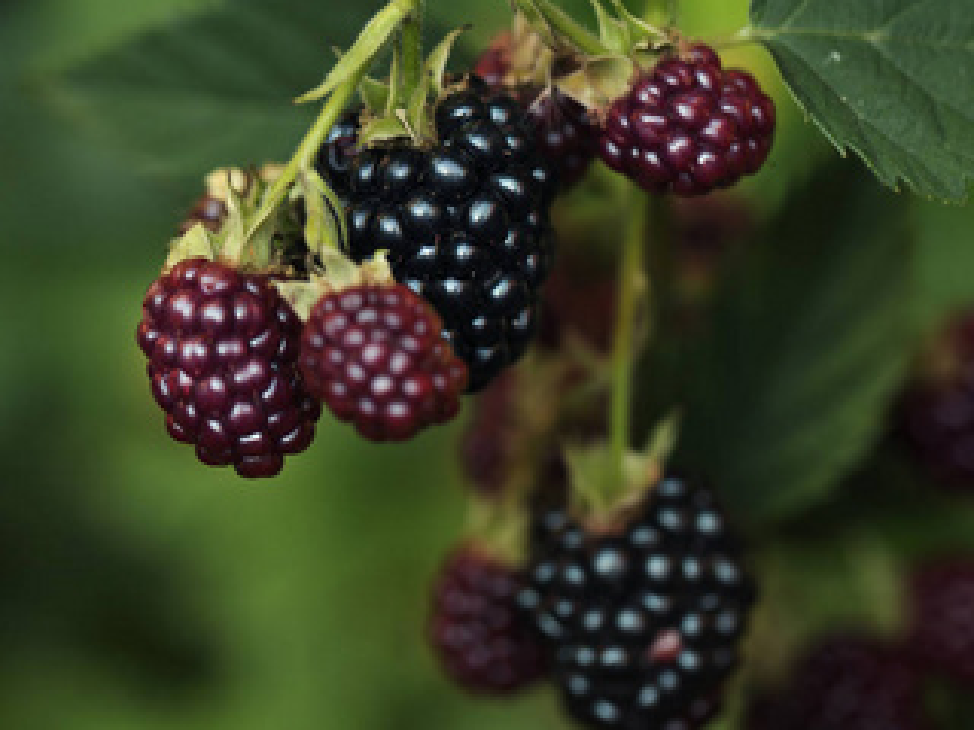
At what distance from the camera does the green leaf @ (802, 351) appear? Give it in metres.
0.221 m.
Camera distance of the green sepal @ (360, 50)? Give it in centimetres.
16.8 cm.
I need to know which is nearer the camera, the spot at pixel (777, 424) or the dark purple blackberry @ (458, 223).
The dark purple blackberry @ (458, 223).
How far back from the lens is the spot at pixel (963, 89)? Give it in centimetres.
18.0 cm.
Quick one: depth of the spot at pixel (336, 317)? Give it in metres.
0.159 m.
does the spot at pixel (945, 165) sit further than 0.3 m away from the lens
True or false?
False.
